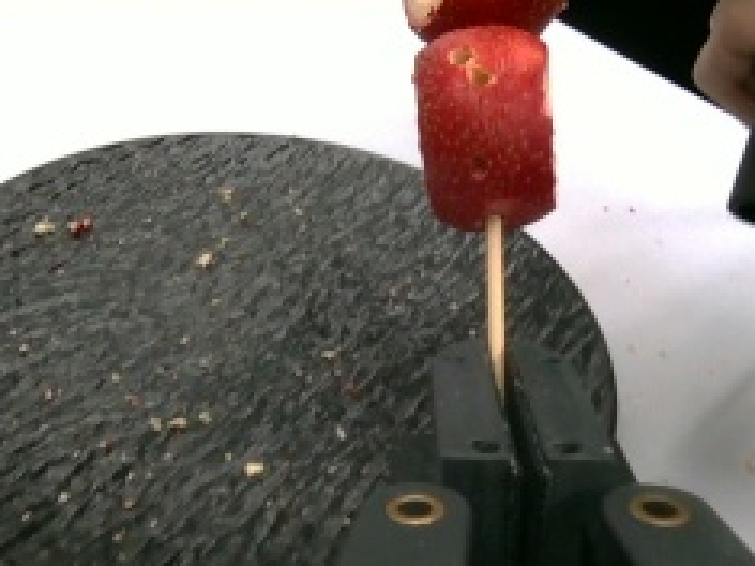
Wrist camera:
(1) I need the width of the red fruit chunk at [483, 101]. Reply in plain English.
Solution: A gripper closing on the red fruit chunk at [483, 101] needs an opening of about 0.019 metres.
